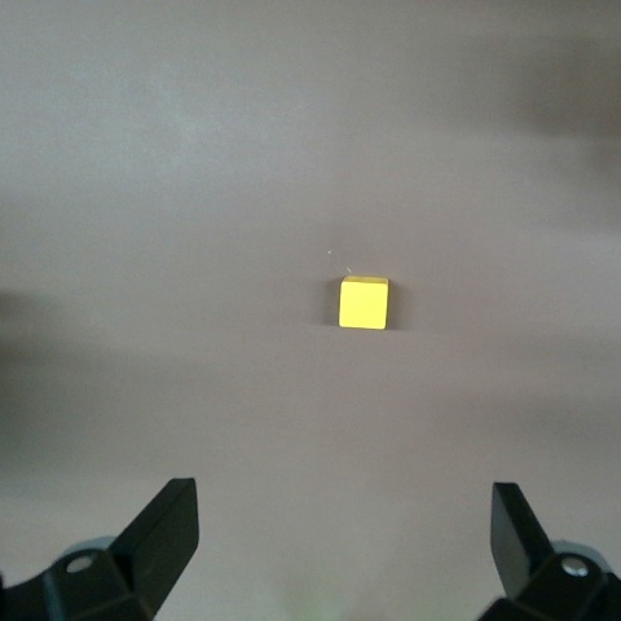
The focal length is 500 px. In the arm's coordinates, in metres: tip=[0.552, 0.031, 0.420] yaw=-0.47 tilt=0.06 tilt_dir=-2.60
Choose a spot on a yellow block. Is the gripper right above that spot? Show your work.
Yellow block: pixel (362, 303)
Spot straight below the gripper: (380, 308)
Offset right in the picture ≈ -0.019 m
Offset up in the picture ≈ 0.006 m
Picture right, in the arm's axes = (cos(yaw), sin(yaw)) = (cos(-0.47), sin(-0.47)) = (0.892, -0.453)
Picture up, in the arm's axes = (-sin(yaw), cos(yaw)) = (0.453, 0.892)
Move = offset right × picture right + offset up × picture up = -0.019 × (0.892, -0.453) + 0.006 × (0.453, 0.892) = (-0.014, 0.014) m
New position = tip + move = (0.552, 0.031) + (-0.014, 0.014) = (0.538, 0.045) m
Length of the move = √((-0.014)² + 0.014²) = 0.01980 m
Lined up (within 0.02 m)? 0.01980 < 0.02, so yes
